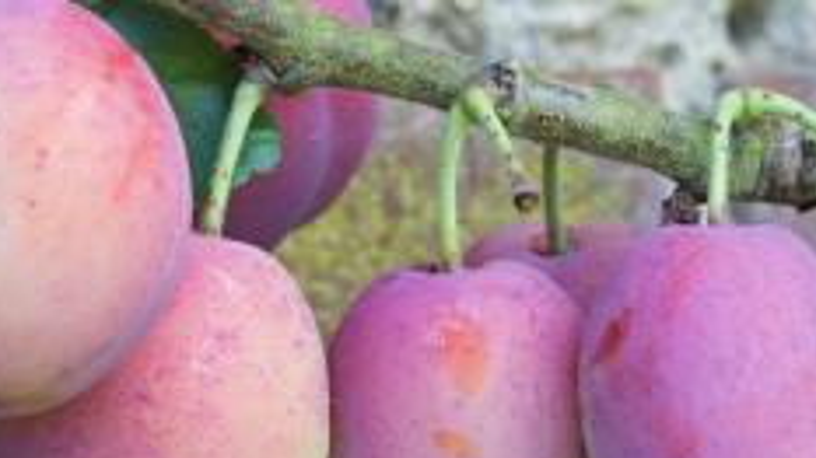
(1) So is the plum stalk located at [453, 159] further from the camera than 20 centimetres, would you say?
a) Yes b) No
Solution: a
(2) Does the gap between the lens and the surface at [8, 141] exceed 20 centimetres?
a) Yes b) No
Solution: a
(3) Check whether the distance from the camera to the surface at [47, 75] exceeds 26 centimetres.
a) Yes b) No
Solution: a
(4) Work out how far the surface at [85, 124] is from the camera's viewpoint.
a) 19.6 centimetres b) 28.4 centimetres c) 13.5 centimetres d) 41.1 centimetres
Solution: d
(5) Quick one: depth of the surface at [313, 414]?
a) 81.0 centimetres b) 43.7 centimetres
Solution: b
(6) What is the direct line distance between the plum stalk located at [453, 159] and the surface at [313, 414]?
a) 6.2 centimetres b) 3.8 centimetres
Solution: b
(7) The surface at [85, 124] and the surface at [47, 75]: distance?
Solution: 0.6 centimetres
